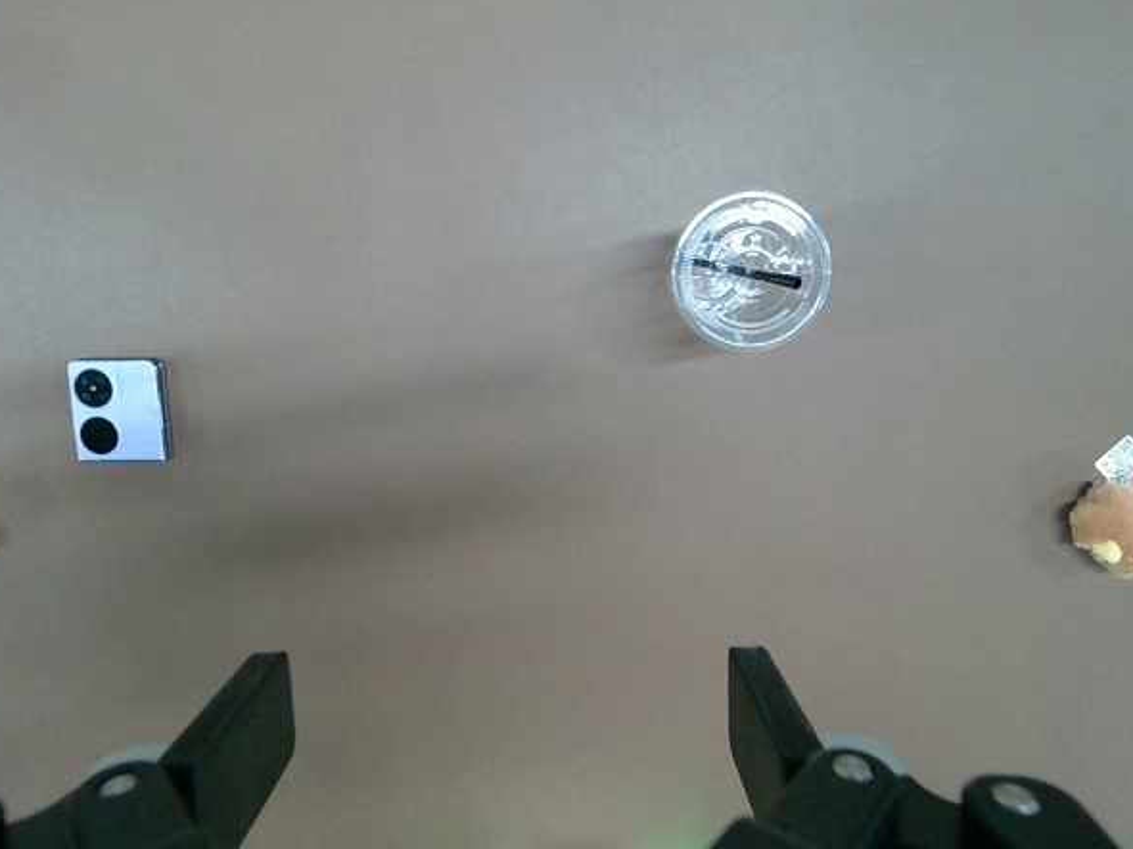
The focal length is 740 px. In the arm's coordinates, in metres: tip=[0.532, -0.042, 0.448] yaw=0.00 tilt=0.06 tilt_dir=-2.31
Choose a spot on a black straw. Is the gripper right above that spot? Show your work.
Black straw: at (752, 273)
Going straight down, the gripper lands at: (563, 377)
Gap right in the image ≈ 0.121 m
Gap up in the image ≈ 0.084 m
Image right, in the arm's axes = (cos(yaw), sin(yaw)) = (cos(0.00), sin(0.00)) = (1.000, 0.000)
Image up, in the arm's axes = (-sin(yaw), cos(yaw)) = (0.000, 1.000)
Move = gap right · image right + gap up · image up = 0.121 · (1.000, 0.000) + 0.084 · (0.000, 1.000) = (0.121, 0.084) m
Target = tip + move = (0.532, -0.042) + (0.121, 0.084) = (0.653, 0.042) m
Length of the move = √(0.121² + 0.084²) = 0.147 m
Lined up (within 0.02 m)? 0.147 ≥ 0.02, so no
